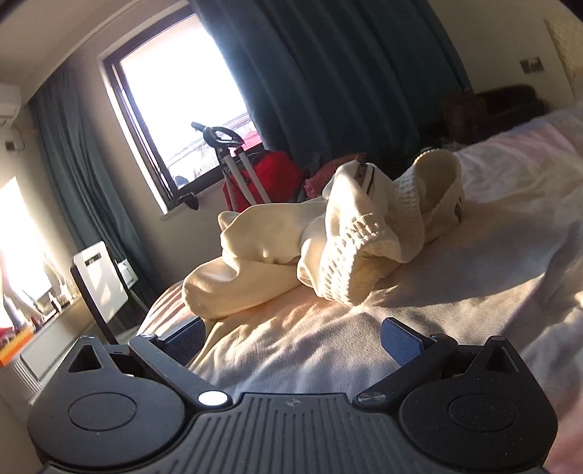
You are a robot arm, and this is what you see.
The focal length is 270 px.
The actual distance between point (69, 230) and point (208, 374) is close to seven feet.
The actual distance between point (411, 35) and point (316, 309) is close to seven feet.
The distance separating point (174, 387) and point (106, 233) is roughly six feet.
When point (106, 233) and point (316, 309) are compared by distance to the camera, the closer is point (316, 309).
